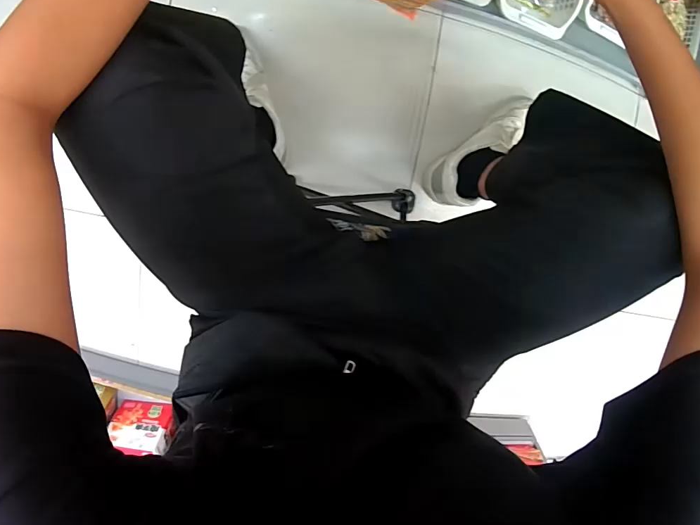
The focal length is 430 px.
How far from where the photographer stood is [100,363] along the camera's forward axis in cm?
82.2

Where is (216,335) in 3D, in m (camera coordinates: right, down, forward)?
(-0.147, 0.083, 0.463)

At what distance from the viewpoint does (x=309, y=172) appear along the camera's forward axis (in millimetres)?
754

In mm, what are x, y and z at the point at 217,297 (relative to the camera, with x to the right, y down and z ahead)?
(-141, 38, 448)

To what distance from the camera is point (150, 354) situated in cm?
89.5

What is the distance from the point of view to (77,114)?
0.798 ft

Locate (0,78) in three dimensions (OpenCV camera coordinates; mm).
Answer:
(-181, -97, 157)

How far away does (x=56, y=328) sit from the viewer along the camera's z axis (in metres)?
0.173

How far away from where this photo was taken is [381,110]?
765 mm

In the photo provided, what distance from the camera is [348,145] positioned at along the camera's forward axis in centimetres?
75.5

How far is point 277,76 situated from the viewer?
2.298 ft

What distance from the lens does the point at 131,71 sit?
240 millimetres

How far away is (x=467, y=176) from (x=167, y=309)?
0.658 m
